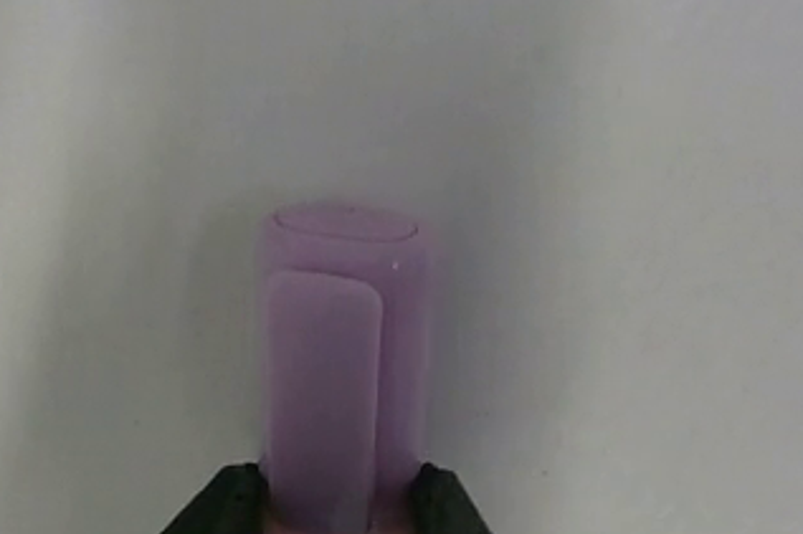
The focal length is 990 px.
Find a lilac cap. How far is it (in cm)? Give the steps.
Position in the image: (343, 267)
Edges: (267, 370), (426, 370)
Span in pixels = 426 − 267 = 159 px
Physical span ≈ 2.3 cm
Depth = focal length × physical span / span in pixels = 990 × 2.3 / 159 = 14.3 cm
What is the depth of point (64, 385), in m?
0.160
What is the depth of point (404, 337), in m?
0.138
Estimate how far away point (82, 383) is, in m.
0.160
